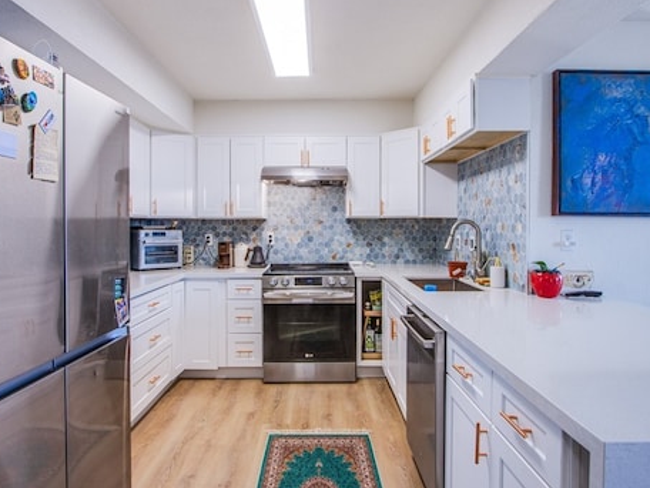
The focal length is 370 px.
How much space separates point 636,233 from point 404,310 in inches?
52.7

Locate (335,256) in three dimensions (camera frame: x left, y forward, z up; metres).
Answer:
(-0.10, 3.66, -0.11)

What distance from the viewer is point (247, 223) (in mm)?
3652

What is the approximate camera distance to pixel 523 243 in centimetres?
208

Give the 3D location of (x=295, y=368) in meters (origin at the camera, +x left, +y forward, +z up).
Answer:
(0.24, 3.11, -1.01)

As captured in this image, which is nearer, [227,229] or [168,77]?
[168,77]

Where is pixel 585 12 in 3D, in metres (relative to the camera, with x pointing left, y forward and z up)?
(-0.97, 1.34, 0.87)

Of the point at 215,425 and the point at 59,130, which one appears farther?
the point at 215,425

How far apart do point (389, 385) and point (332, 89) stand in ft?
8.28

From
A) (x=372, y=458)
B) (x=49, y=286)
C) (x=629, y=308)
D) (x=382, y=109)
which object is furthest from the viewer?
(x=382, y=109)

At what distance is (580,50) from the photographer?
1967 millimetres

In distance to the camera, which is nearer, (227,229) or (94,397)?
(94,397)

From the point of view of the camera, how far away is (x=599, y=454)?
2.38 ft

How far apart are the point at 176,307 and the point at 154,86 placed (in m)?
1.68

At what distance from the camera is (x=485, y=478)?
1.26m

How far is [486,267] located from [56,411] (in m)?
2.39

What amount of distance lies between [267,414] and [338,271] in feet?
3.97

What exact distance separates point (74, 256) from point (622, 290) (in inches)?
103

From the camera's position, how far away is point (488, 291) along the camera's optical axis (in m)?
2.17

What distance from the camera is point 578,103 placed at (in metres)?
1.97

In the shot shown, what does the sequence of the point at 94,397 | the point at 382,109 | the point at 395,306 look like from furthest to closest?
the point at 382,109
the point at 395,306
the point at 94,397

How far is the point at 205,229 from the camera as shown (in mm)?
3656

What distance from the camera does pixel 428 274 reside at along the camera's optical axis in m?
2.93
